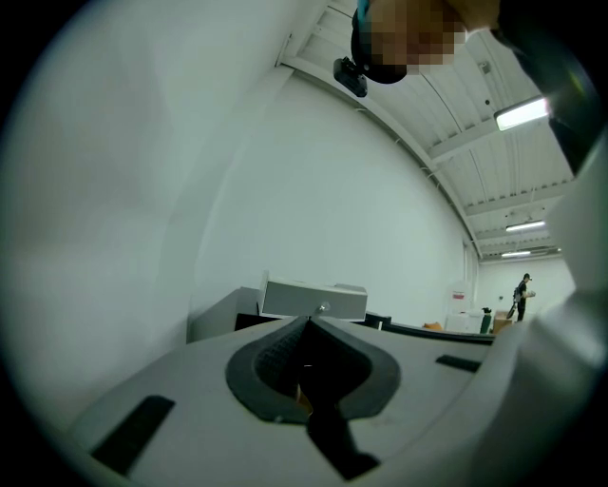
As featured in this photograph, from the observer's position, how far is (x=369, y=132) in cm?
108.2

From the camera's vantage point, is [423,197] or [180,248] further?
[423,197]

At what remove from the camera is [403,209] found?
42.92 inches

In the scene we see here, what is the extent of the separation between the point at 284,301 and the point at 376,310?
0.830 metres

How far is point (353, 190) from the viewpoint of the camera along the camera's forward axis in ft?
2.839

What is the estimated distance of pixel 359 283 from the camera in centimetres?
78.8

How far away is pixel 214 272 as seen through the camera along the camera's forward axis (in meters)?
0.504

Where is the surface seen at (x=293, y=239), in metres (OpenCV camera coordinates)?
(-0.055, -0.017, 0.660)

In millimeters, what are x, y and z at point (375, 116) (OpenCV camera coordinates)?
(737, -1316, 1112)

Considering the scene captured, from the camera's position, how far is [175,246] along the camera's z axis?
1.321ft

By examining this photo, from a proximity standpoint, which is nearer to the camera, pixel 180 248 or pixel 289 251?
pixel 180 248

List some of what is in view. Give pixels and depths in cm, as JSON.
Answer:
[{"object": "fridge", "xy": [223, 313], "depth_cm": 49.4}, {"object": "white box", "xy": [313, 299], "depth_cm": 27.1}]

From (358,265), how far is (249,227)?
0.621 m

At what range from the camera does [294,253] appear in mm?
653

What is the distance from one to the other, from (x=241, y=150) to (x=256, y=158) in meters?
0.083

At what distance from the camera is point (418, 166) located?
1452mm

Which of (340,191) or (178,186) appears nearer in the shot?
(178,186)

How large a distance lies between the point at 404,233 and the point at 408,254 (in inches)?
6.96
